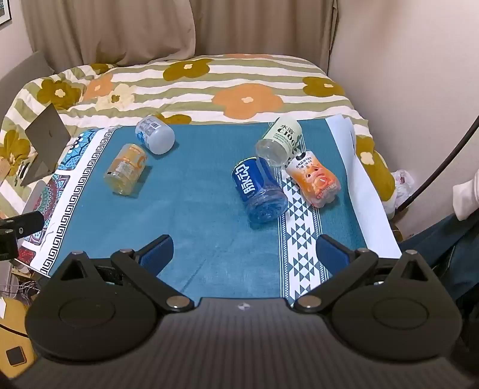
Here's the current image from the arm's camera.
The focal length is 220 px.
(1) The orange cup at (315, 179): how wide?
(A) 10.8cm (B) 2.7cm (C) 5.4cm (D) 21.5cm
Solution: (C) 5.4cm
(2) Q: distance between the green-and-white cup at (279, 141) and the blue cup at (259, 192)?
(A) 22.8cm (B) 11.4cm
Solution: (B) 11.4cm
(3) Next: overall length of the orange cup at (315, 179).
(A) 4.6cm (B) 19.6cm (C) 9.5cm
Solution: (C) 9.5cm
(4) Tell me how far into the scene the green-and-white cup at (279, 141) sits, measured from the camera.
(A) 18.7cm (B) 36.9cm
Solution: (B) 36.9cm
